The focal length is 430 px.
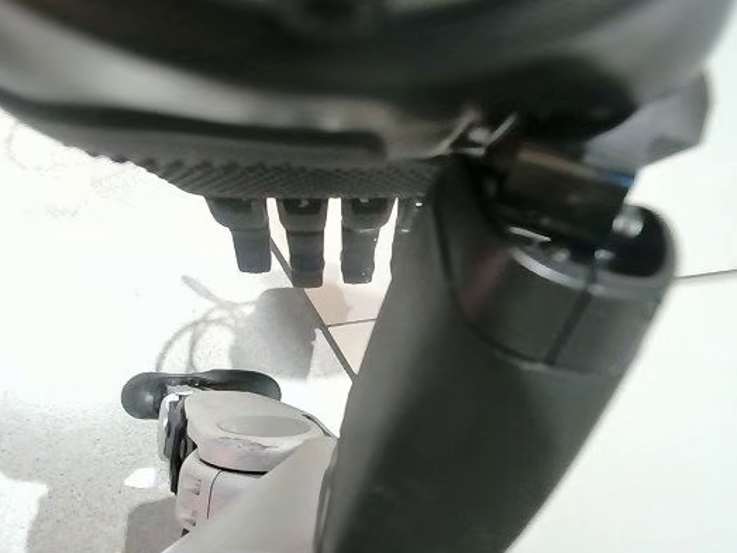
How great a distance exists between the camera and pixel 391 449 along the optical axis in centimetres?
6.0

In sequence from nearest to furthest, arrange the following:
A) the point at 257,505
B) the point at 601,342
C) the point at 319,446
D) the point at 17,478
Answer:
the point at 601,342 < the point at 257,505 < the point at 319,446 < the point at 17,478

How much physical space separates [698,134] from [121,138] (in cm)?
7.7

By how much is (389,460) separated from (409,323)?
0.021m

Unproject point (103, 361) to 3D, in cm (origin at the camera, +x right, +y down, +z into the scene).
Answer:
(-34.4, 11.2, 54.0)

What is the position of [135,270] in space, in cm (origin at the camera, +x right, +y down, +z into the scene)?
(-31.2, -0.7, 57.0)

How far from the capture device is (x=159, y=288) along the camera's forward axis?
57.8 centimetres

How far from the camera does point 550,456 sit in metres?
0.056

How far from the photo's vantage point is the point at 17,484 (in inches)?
19.07

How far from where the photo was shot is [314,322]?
65.8 cm

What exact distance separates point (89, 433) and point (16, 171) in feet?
1.122

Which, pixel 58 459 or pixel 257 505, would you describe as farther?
pixel 58 459

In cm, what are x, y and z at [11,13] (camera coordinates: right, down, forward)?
(-3.9, -2.9, 4.8)

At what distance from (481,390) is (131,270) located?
24.12 inches

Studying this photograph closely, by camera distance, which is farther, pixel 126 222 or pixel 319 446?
pixel 126 222

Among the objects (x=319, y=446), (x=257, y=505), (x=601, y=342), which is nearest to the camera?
(x=601, y=342)

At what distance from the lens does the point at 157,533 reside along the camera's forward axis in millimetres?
531

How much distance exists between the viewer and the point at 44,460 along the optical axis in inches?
19.67

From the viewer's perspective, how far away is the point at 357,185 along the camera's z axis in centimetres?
8.1

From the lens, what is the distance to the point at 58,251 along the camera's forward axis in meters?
0.538

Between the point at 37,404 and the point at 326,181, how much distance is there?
0.612 m

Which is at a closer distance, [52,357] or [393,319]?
[393,319]

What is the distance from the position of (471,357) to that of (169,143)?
0.052 metres
